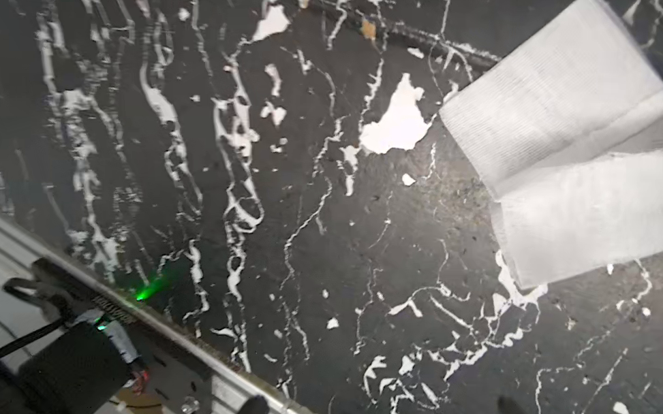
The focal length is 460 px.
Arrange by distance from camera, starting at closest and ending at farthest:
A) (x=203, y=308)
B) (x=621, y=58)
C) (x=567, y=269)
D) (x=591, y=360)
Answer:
(x=621, y=58) → (x=567, y=269) → (x=591, y=360) → (x=203, y=308)

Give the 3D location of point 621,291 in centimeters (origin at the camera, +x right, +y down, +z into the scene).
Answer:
(12.1, 3.2, 18.1)

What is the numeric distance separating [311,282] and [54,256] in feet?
0.892

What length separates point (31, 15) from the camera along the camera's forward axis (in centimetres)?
30.0

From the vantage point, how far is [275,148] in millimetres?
244

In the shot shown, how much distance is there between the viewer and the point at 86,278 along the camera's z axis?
415mm

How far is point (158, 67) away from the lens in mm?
262

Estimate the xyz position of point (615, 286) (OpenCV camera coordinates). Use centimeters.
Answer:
(11.9, 3.1, 18.2)

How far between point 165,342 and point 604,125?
34.9 centimetres

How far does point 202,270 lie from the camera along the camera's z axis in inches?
12.84

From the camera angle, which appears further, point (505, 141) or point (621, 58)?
point (505, 141)

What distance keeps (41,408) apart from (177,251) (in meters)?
0.141

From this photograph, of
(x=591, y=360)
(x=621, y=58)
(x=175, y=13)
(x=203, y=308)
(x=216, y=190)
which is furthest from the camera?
(x=203, y=308)

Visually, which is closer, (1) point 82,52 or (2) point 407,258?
(2) point 407,258

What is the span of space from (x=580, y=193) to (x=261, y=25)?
15.6 centimetres

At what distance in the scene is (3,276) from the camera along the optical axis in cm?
49.3

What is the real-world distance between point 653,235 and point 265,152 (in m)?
0.181

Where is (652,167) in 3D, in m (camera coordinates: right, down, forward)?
(0.106, -0.012, 0.139)

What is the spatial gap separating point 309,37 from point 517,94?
0.313ft

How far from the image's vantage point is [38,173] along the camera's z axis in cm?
38.1

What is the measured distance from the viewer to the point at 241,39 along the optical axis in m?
0.225

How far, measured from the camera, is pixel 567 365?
210 millimetres

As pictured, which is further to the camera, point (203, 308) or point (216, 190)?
point (203, 308)
